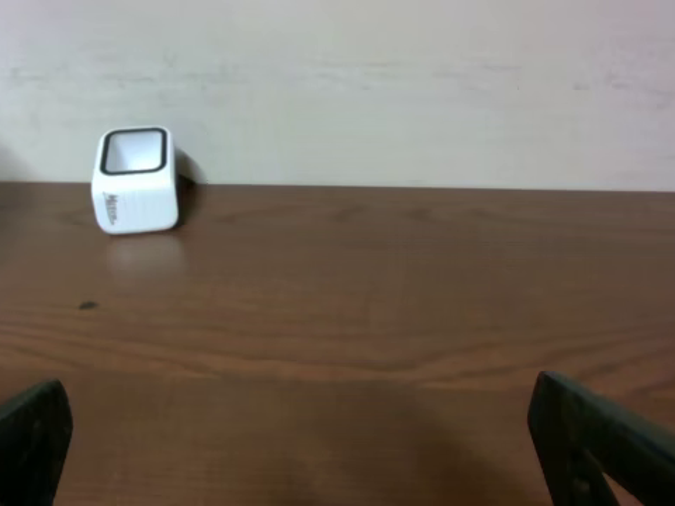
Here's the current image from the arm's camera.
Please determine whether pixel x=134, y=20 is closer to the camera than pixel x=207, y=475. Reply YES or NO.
NO
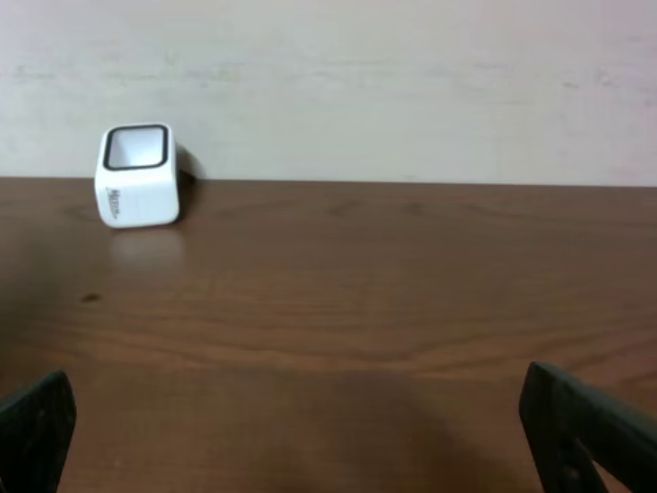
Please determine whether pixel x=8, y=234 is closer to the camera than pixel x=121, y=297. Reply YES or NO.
NO
